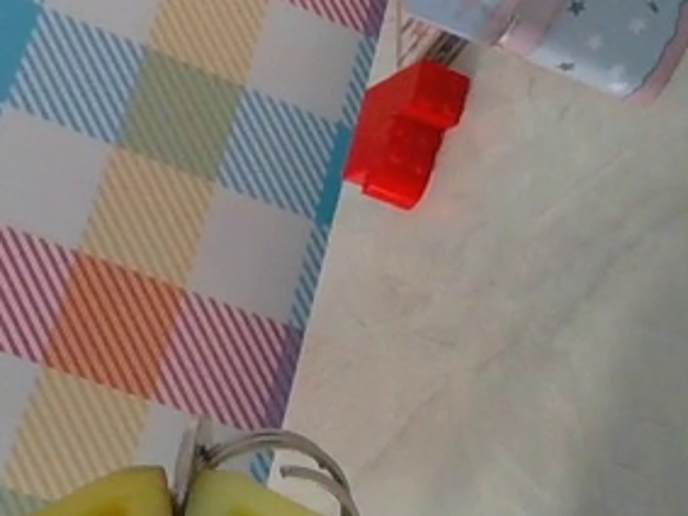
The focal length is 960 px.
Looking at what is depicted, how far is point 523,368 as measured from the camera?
44.3cm

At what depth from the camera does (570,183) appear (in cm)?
45.8

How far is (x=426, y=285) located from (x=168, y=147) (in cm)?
27.9

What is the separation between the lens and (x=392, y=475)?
0.52 meters

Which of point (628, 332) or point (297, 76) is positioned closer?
point (628, 332)

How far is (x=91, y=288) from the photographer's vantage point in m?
0.69

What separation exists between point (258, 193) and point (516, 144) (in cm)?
29.8

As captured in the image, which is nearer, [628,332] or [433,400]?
[628,332]

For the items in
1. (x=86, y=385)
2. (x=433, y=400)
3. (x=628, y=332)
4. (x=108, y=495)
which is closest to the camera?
(x=108, y=495)

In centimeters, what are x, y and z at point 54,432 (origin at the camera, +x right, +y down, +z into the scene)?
(-20.4, 12.4, 66.7)

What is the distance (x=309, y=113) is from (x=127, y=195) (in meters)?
0.17

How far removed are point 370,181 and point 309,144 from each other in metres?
0.22

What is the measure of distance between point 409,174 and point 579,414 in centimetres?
21.6

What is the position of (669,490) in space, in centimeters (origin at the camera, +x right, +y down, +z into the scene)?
(10.6, 7.6, 35.1)

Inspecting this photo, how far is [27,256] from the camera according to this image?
26.60 inches

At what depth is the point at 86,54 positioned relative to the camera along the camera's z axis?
0.72 m

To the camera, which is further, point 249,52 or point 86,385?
point 249,52

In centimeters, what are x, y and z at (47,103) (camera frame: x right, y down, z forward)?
(-22.4, -11.7, 69.8)

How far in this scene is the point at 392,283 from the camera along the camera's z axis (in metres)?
0.59

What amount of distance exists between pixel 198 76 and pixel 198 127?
0.04 m

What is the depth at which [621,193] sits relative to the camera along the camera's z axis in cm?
42.3

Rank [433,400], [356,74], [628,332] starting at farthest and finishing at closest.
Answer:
[356,74]
[433,400]
[628,332]

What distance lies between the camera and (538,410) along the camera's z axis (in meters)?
0.43
